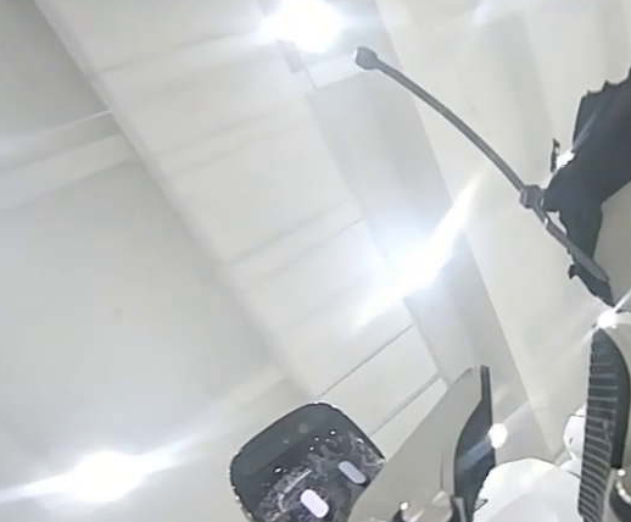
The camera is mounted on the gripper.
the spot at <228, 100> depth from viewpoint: 2.7 m
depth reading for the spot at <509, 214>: 3.7 m
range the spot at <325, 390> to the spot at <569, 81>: 2.8 m
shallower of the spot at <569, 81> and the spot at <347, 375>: the spot at <347, 375>
